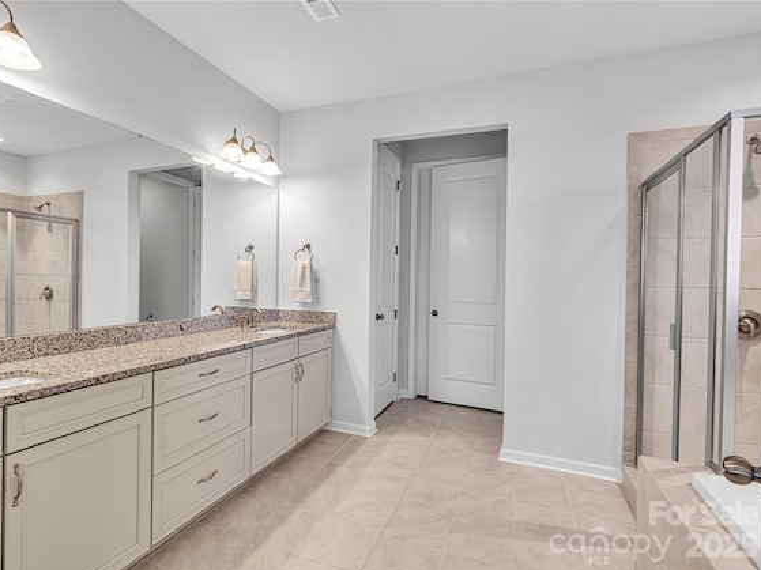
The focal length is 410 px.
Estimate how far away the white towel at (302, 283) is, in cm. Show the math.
Edge pixels: (303, 260), (301, 302)
Actual size ≈ 33.3 cm
Apparent size = √((303 − 301)² + (302 − 260)²) = 42 px
Distance from the camera = focal length × actual size ÷ apparent size = 410 × 33.3 ÷ 42 = 325.1 cm
